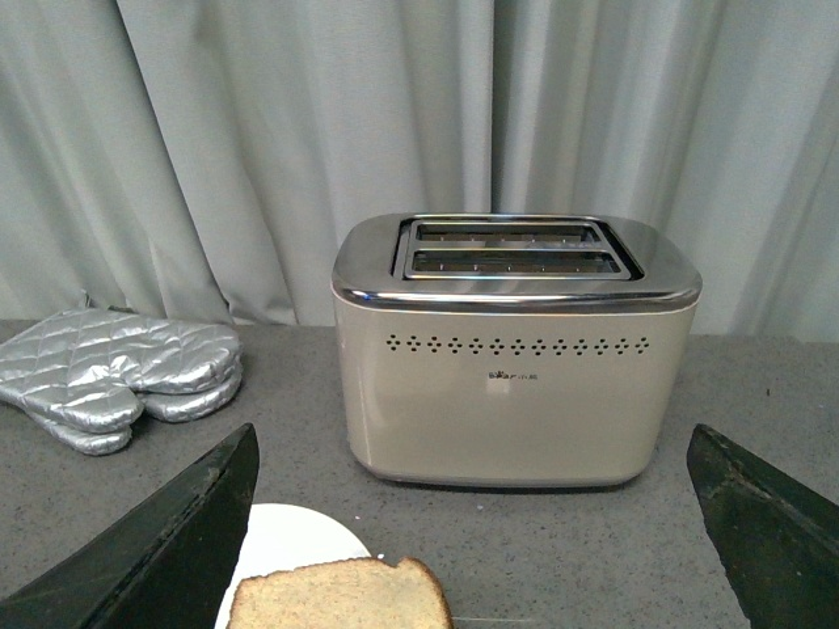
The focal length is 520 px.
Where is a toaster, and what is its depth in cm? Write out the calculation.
Location: (511, 343)
Edge pixels: (340, 347), (682, 353)
Size in pixels = √((682 − 340)² + (353 − 347)²) = 342 px
True size ≈ 23.2 cm
Distance = focal length × true size / size in pixels = 520 × 23.2 / 342 = 35.3 cm
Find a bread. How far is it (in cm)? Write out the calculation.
Location: (365, 592)
Edge pixels: (236, 593), (442, 593)
Size in pixels = 442 − 236 = 206 px
True size ≈ 13.1 cm
Distance = focal length × true size / size in pixels = 520 × 13.1 / 206 = 33.1 cm
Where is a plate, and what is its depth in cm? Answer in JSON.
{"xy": [290, 536], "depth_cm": 36.7}
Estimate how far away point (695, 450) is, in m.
0.097
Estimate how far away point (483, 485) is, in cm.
40.3
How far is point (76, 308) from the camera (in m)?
0.602
